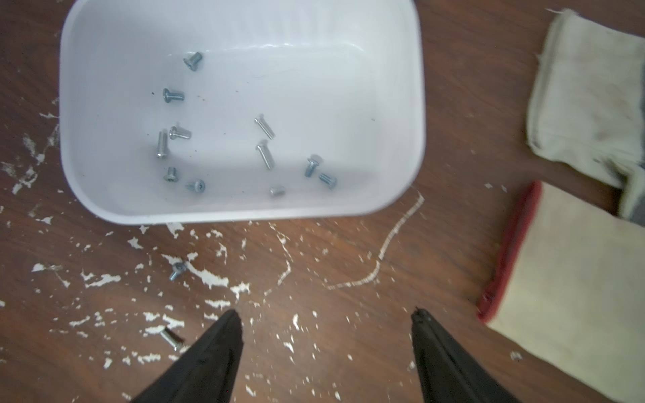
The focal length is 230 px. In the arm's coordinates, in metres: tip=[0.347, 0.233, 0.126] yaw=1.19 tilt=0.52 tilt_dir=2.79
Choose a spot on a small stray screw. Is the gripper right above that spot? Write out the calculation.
Small stray screw: pixel (326, 178)
Where the gripper would land: (327, 261)
Gap right in the image ≈ -0.002 m
Gap up in the image ≈ 0.072 m
Image right, in the arm's axes = (cos(yaw), sin(yaw)) = (cos(1.19), sin(1.19)) = (0.372, 0.928)
Image up, in the arm's axes = (-sin(yaw), cos(yaw)) = (-0.928, 0.372)
Move = gap right × image right + gap up × image up = -0.002 × (0.372, 0.928) + 0.072 × (-0.928, 0.372) = (-0.068, 0.025) m
New position = tip + move = (0.347, 0.233) + (-0.068, 0.025) = (0.279, 0.258) m
Distance to move = √((-0.068)² + 0.025²) = 0.072 m
Lined up (within 0.02 m)? 0.072 ≥ 0.02, so no
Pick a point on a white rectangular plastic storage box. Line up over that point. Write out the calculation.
White rectangular plastic storage box: pixel (316, 63)
Where the gripper would land: (327, 261)
Gap right in the image ≈ -0.012 m
Gap up in the image ≈ 0.172 m
Image right, in the arm's axes = (cos(yaw), sin(yaw)) = (cos(1.19), sin(1.19)) = (0.372, 0.928)
Image up, in the arm's axes = (-sin(yaw), cos(yaw)) = (-0.928, 0.372)
Move = gap right × image right + gap up × image up = -0.012 × (0.372, 0.928) + 0.172 × (-0.928, 0.372) = (-0.164, 0.053) m
New position = tip + move = (0.347, 0.233) + (-0.164, 0.053) = (0.183, 0.286) m
Distance to move = √((-0.164)² + 0.053²) = 0.172 m
Already lined up (within 0.02 m)? 0.172 ≥ 0.02, so no
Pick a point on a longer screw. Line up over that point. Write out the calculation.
Longer screw: pixel (263, 148)
Where the gripper would land: (327, 261)
Gap right in the image ≈ -0.062 m
Gap up in the image ≈ 0.098 m
Image right, in the arm's axes = (cos(yaw), sin(yaw)) = (cos(1.19), sin(1.19)) = (0.372, 0.928)
Image up, in the arm's axes = (-sin(yaw), cos(yaw)) = (-0.928, 0.372)
Move = gap right × image right + gap up × image up = -0.062 × (0.372, 0.928) + 0.098 × (-0.928, 0.372) = (-0.114, -0.021) m
New position = tip + move = (0.347, 0.233) + (-0.114, -0.021) = (0.233, 0.212) m
Distance to move = √((-0.114)² + (-0.021)²) = 0.116 m
Already lined up (within 0.02 m)? 0.116 ≥ 0.02, so no
